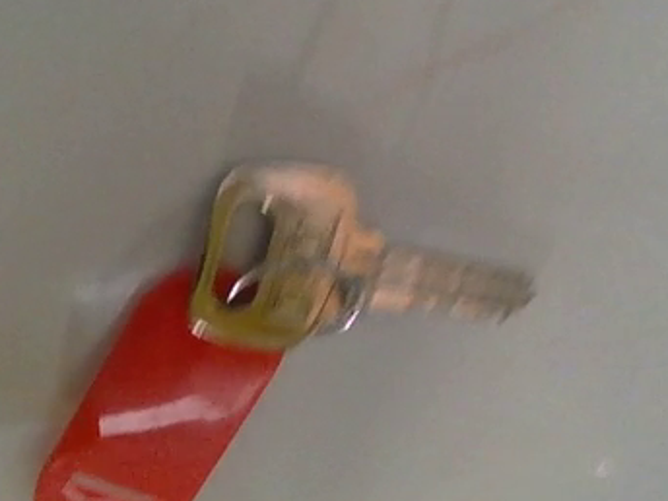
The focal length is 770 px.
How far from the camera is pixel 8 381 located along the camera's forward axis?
0.097m

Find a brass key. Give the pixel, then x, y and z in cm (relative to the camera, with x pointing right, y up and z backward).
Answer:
(296, 257), at (-0.5, -0.1, -9.8)

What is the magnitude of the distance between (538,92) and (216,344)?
5.3 centimetres

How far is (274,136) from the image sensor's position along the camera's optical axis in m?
0.093

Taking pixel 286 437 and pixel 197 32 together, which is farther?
pixel 286 437

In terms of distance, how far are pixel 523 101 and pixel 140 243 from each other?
5.3 cm

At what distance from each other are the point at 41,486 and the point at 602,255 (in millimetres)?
88

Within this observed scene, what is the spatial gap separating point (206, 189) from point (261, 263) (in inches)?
0.46

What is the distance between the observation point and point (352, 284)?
0.337 ft

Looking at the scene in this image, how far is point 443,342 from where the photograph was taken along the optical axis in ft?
0.384

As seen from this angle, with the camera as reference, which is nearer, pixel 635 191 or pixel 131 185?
pixel 131 185

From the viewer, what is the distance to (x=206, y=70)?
0.087m

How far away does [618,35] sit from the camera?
102 millimetres

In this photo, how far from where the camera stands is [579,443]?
0.453ft

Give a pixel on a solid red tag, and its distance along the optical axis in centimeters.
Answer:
(154, 414), 10.0 centimeters

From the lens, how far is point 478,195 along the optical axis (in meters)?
0.107

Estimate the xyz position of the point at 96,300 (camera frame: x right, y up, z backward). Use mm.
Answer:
(-30, -6, -95)

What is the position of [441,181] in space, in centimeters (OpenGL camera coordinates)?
(1.4, 0.9, -10.4)
